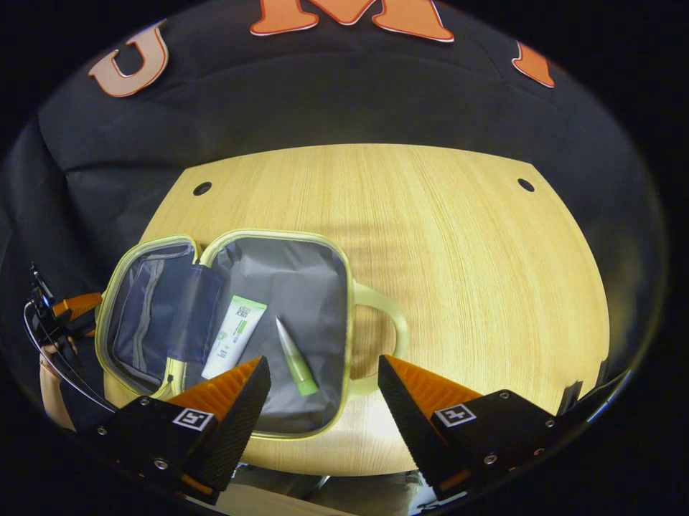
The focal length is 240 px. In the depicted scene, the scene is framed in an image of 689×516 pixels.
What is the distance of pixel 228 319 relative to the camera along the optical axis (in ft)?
0.984

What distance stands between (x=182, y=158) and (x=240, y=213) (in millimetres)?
330

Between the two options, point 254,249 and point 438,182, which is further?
point 438,182

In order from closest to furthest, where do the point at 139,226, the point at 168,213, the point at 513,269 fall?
the point at 513,269 → the point at 168,213 → the point at 139,226

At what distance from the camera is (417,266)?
1.173ft

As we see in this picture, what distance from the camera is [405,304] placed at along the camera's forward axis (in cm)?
32.5

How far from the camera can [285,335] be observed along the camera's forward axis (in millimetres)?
289

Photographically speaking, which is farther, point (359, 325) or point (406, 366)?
point (359, 325)

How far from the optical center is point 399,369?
121mm

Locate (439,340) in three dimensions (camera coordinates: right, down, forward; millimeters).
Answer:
(139, 130, 292)

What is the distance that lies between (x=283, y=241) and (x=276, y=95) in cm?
37.1

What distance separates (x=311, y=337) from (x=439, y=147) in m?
0.609

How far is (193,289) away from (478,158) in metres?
0.768

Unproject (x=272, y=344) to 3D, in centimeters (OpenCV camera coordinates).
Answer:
(-9.8, 13.7, 29.1)

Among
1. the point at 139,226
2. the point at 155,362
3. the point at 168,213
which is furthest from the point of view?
the point at 139,226

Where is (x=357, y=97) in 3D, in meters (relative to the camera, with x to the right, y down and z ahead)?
(0.043, -0.390, 0.379)

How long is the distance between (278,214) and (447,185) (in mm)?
374

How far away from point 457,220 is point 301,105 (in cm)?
42.4

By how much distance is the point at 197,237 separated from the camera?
40.9cm

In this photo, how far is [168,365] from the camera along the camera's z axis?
20.2 cm

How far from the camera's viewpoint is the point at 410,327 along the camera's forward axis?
30.6 cm

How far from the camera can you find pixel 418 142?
1.700 ft

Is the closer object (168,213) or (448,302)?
(448,302)
